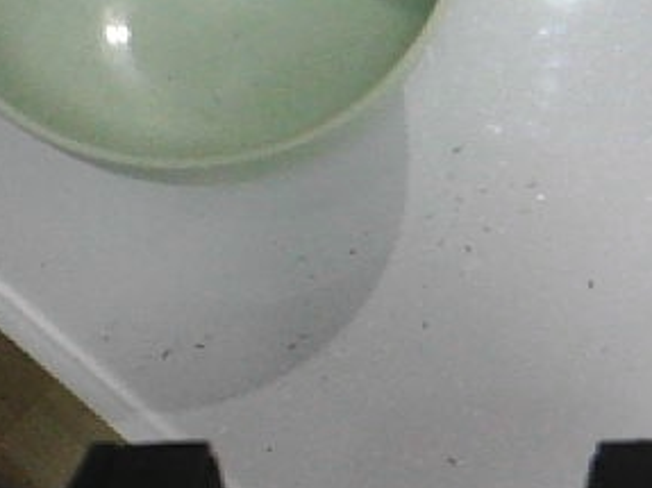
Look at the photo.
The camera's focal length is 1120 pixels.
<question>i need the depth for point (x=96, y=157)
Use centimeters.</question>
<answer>Maybe 25.7 cm.</answer>
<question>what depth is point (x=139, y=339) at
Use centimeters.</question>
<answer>It's about 30.6 cm away.</answer>
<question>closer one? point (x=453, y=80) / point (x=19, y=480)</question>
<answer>The closer one is point (x=453, y=80).</answer>
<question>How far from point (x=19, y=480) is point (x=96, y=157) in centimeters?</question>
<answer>I get 85.0 cm.</answer>
